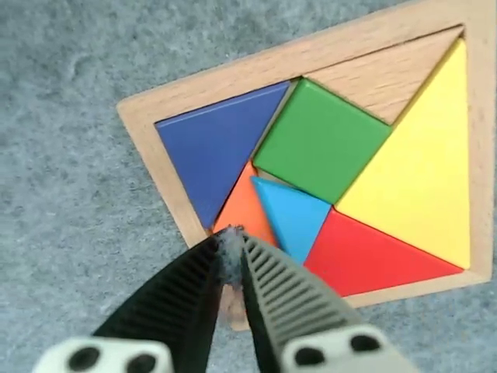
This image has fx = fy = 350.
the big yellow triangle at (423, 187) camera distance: 13.0 centimetres.
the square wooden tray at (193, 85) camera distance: 11.4 centimetres.
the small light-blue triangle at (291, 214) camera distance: 13.6 centimetres.
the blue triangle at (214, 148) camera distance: 12.5 centimetres.
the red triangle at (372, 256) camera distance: 14.7 centimetres.
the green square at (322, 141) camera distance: 12.1 centimetres.
